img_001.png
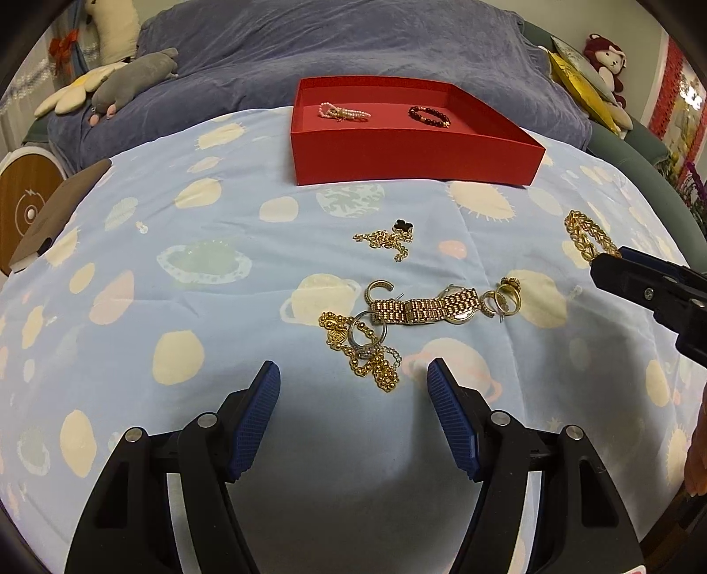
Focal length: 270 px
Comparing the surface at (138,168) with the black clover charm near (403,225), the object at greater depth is the surface at (138,168).
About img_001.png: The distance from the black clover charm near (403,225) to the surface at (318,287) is 77 mm.
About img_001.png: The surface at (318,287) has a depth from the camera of 154 mm.
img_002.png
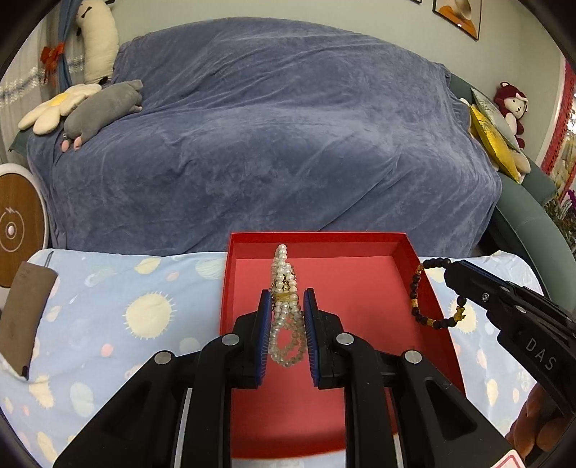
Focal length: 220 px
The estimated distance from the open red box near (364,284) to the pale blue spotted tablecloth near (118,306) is 327 mm.
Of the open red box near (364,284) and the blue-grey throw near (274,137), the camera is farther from the blue-grey throw.
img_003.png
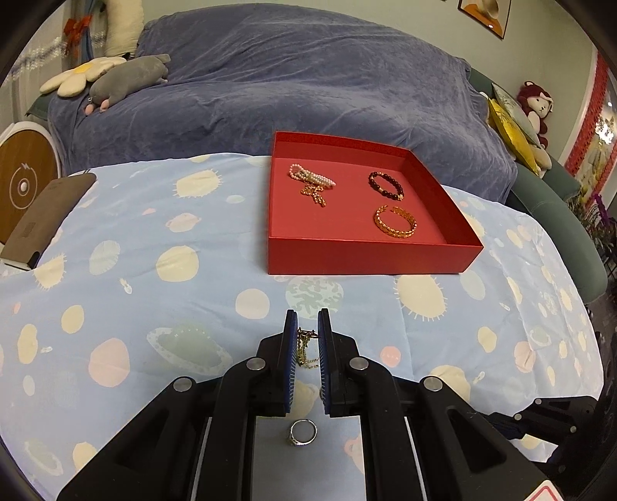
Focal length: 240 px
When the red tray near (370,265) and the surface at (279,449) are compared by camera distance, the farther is the red tray near (370,265).
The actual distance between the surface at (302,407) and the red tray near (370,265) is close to 142 mm.
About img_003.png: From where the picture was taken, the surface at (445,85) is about 939 mm away.
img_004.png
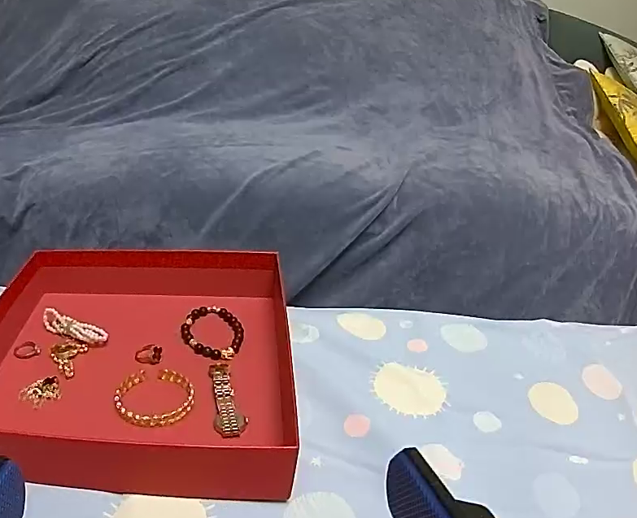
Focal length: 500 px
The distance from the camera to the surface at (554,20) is 1460 mm.
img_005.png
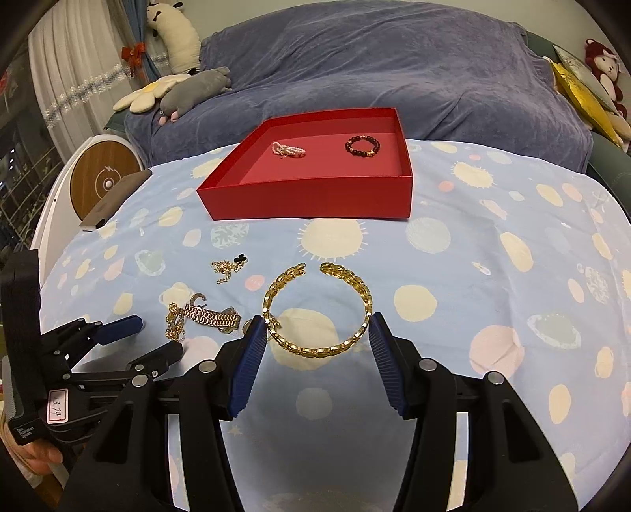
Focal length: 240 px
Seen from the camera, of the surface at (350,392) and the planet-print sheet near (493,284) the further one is the planet-print sheet near (493,284).
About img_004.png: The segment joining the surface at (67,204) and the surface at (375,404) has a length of 695 mm.
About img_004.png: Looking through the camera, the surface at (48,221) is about 819 mm away.
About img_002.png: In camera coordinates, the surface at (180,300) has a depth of 241 mm.
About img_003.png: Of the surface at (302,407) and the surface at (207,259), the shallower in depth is the surface at (302,407).
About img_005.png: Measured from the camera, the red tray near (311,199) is 238 mm away.
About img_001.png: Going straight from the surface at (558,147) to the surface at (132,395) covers 653 mm.
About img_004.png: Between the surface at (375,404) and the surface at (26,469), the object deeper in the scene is the surface at (375,404).
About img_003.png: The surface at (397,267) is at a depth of 234 mm.
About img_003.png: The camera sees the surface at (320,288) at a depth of 219 mm.
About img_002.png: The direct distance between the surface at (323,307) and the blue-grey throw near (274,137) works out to 529 mm.
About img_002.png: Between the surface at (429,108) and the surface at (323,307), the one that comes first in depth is the surface at (323,307).
